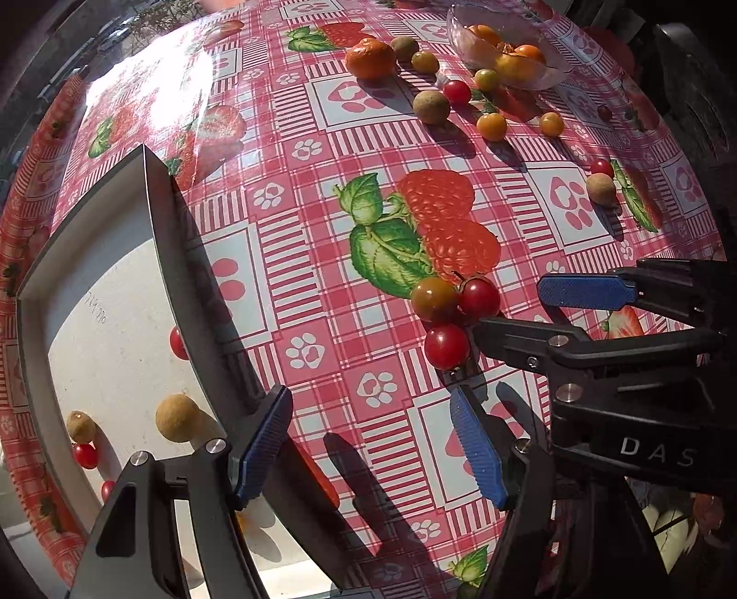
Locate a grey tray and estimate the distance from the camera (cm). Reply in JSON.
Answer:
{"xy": [157, 221], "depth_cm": 11.4}

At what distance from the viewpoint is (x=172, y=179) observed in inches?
6.00

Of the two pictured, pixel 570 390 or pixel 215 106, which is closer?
pixel 570 390

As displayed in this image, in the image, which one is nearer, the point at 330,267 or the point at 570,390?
the point at 570,390

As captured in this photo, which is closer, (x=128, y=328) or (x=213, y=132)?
(x=128, y=328)

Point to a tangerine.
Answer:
(371, 58)

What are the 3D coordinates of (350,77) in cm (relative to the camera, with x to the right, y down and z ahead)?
(-1.7, -19.0, 16.9)

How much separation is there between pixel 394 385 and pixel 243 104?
23.2 centimetres

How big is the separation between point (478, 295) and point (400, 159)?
9.7 centimetres

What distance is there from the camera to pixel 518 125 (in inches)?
6.66

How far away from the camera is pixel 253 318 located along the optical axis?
142 millimetres

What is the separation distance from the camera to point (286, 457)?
13.3 centimetres

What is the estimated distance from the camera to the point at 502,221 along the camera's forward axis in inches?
6.06

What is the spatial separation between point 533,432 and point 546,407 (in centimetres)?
1.7

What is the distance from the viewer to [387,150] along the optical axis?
0.519 ft

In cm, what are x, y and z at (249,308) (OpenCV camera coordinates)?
(-6.5, -0.3, 14.2)

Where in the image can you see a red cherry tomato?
(178,343)

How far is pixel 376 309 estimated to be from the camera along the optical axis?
0.475 ft

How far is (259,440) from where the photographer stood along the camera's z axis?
0.080 metres

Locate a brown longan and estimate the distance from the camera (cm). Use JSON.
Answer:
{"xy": [178, 417], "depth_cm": 10.9}

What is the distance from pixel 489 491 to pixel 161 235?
0.180 meters
